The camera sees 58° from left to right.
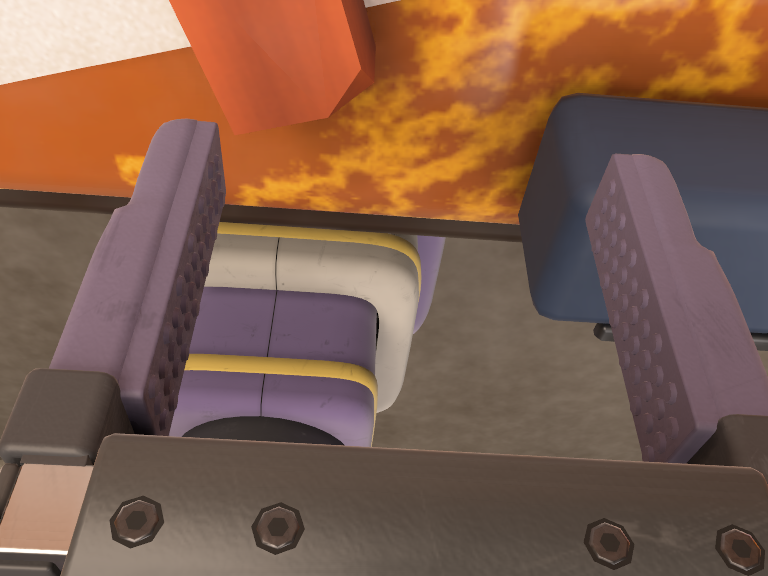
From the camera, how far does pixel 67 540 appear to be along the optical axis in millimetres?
71

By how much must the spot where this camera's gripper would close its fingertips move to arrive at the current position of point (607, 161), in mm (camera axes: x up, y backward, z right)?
(11, -52, 53)

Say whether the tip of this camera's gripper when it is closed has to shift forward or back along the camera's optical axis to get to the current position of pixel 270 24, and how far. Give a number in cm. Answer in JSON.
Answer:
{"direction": "forward", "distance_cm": 3.3}

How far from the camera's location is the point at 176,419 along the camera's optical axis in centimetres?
43.5

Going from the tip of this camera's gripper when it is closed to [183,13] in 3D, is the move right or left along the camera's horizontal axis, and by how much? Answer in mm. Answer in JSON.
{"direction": "left", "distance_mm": 51}

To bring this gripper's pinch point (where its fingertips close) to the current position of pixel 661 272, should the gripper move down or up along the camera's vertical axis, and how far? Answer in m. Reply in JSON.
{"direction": "down", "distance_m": 0.019}

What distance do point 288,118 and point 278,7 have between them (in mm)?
30

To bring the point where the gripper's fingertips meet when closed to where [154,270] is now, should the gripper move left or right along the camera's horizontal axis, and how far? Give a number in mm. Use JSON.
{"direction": "left", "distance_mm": 37}

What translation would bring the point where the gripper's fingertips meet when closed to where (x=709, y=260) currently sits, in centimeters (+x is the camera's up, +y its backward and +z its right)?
(-1.7, 2.1, 4.5)

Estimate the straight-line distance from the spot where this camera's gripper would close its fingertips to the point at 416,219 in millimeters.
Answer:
137

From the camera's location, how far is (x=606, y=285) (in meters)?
0.122

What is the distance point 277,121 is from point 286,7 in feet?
0.104

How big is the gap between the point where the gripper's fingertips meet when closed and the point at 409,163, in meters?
0.105

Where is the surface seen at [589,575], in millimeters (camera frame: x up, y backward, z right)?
(-27, -65, 19)

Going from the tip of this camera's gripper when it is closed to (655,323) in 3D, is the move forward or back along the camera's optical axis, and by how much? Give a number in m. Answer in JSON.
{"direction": "back", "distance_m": 0.026}

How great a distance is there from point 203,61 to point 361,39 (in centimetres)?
4.0

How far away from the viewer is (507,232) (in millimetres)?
270

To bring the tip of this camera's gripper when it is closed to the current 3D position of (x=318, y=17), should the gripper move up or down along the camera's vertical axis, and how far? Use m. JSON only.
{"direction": "up", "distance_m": 0.041}

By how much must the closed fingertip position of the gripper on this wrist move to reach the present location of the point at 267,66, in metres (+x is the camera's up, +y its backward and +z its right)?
(0.033, -0.042, -0.034)

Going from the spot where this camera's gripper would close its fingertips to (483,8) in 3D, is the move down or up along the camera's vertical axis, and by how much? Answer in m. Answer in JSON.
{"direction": "up", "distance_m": 0.055}
